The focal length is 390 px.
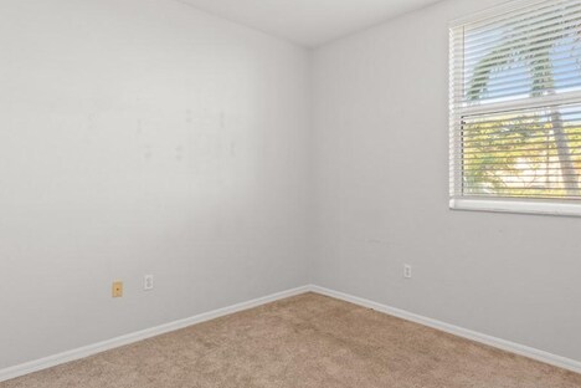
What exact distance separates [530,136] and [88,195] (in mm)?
2990

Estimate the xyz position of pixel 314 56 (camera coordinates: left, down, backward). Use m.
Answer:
(-0.25, -1.44, -4.04)

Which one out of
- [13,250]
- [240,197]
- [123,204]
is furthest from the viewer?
[240,197]

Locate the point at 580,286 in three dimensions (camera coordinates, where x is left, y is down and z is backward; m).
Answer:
(-1.76, 0.56, -2.35)

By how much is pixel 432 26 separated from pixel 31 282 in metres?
3.33

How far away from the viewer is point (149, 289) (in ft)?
9.61

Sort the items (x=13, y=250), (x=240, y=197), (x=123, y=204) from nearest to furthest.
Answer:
(x=13, y=250) → (x=123, y=204) → (x=240, y=197)

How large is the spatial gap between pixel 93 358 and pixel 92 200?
3.36ft

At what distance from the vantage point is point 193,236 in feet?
10.4

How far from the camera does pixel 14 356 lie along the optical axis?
234 centimetres

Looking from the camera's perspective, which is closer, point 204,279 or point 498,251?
point 498,251

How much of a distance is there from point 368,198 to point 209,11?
83.1 inches

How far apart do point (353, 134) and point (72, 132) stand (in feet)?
7.60

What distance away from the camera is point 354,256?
12.2 feet

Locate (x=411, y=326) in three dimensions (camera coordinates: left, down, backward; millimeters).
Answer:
(-957, 1042, -3091)

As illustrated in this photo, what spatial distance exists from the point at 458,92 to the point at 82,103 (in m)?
2.69

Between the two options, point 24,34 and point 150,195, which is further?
point 150,195

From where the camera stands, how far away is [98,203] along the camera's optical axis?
8.72 ft

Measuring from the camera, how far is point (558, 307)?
8.00 ft

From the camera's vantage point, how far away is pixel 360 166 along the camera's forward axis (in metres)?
3.62

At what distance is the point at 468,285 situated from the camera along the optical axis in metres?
2.88

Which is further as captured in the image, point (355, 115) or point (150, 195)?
point (355, 115)

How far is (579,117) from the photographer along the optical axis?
2378 mm
